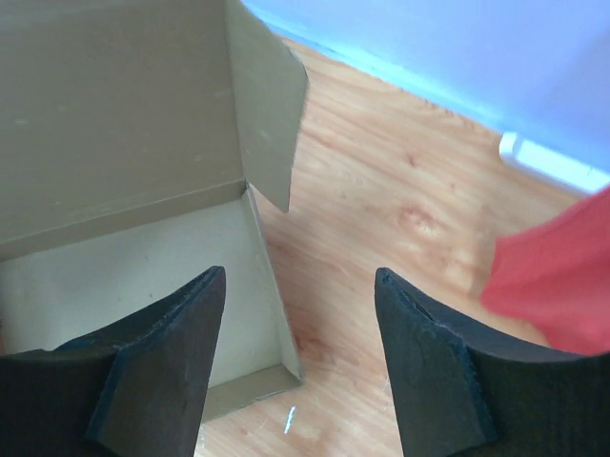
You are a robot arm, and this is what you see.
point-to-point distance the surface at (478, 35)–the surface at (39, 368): 46.0 centimeters.
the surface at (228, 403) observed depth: 34.9 centimeters.
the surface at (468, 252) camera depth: 41.4 centimeters.
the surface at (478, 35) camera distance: 38.7 centimeters.
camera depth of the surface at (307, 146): 46.5 centimeters.
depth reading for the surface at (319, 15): 47.8 centimeters.
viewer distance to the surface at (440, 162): 44.8 centimeters.
